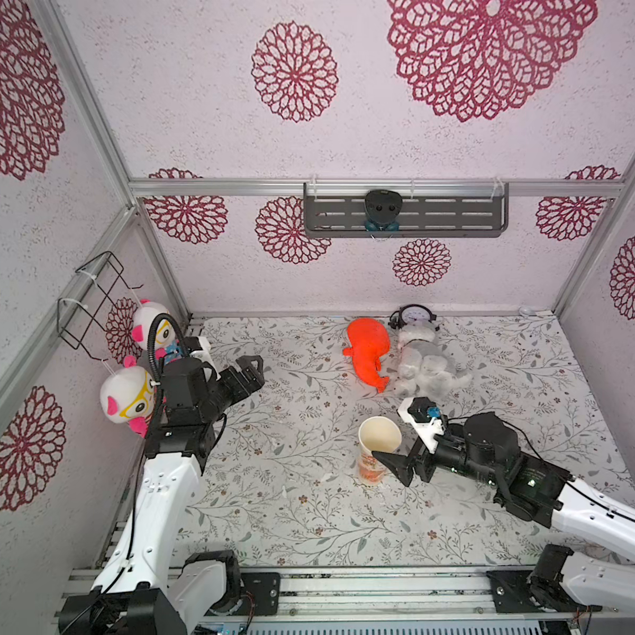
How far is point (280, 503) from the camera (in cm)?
86.8
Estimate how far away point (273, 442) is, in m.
0.961
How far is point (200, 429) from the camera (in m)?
0.580
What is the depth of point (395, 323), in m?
1.201
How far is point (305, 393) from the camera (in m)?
1.058
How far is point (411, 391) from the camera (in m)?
1.022
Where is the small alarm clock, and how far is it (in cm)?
(407, 313), 121.6 cm
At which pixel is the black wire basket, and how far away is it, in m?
(84, 315), 0.769 m
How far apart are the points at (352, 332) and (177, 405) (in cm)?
58.7
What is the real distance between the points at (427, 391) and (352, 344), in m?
0.244
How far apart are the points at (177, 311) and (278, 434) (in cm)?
55.8
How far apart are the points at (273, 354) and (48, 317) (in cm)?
53.9
